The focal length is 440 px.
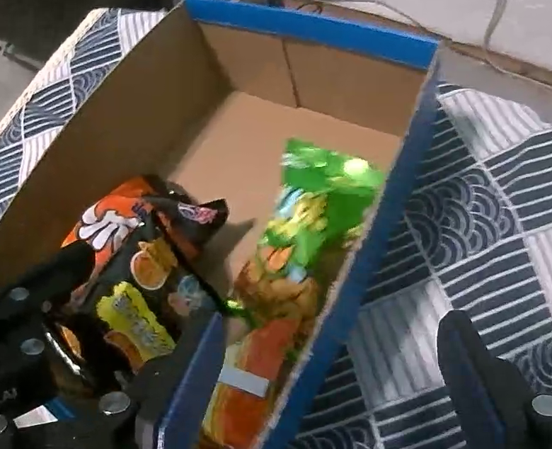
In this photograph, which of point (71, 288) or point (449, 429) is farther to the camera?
point (449, 429)

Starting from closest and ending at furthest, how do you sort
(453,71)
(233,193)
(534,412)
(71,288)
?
(534,412), (71,288), (233,193), (453,71)

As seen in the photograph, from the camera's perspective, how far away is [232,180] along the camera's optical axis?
374 millimetres

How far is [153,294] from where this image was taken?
0.26 m

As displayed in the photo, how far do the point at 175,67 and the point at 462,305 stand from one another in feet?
0.99

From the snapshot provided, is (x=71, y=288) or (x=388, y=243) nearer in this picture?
(x=71, y=288)

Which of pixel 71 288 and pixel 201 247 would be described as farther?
pixel 201 247

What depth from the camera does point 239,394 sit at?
208 millimetres

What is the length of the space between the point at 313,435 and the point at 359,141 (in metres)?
0.24

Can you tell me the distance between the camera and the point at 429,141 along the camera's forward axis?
1.090 feet

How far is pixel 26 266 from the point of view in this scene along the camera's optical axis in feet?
0.96

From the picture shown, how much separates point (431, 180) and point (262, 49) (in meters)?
0.18

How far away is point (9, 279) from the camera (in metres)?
0.28

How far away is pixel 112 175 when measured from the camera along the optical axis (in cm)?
34.5

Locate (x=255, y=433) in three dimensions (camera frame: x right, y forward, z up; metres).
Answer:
(-0.012, 0.197, -0.102)

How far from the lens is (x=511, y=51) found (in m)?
0.77

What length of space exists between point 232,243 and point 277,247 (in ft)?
0.29

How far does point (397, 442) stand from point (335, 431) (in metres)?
0.04

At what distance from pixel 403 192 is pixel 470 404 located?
0.683 feet

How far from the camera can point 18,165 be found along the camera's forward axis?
0.45 m

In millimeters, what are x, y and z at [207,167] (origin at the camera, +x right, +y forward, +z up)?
(-62, 386, 50)

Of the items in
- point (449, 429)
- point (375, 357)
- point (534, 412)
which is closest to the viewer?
point (534, 412)

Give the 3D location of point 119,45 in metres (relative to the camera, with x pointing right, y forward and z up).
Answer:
(-0.203, 0.494, 0.220)
